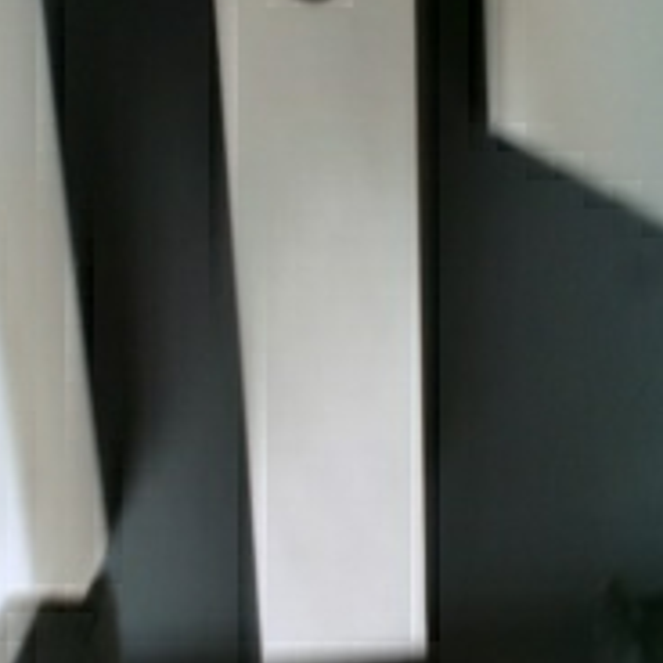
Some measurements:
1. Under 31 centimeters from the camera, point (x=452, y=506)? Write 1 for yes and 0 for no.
1
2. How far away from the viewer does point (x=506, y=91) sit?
Point (x=506, y=91) lies at roughly 11.0 centimeters from the camera.
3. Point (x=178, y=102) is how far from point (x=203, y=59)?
Point (x=203, y=59) and point (x=178, y=102) sit about 0.7 centimeters from each other.
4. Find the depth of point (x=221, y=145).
Looking through the camera, point (x=221, y=145) is about 12.0 centimeters away.
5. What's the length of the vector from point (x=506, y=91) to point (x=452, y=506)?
Between point (x=506, y=91) and point (x=452, y=506), the distance is 5.5 centimeters.
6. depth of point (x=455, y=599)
The z-distance from the camera to point (x=455, y=599) is 13.8 centimeters.
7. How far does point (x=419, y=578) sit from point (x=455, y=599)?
A string stretched from point (x=455, y=599) to point (x=419, y=578) would measure 3.8 centimeters.
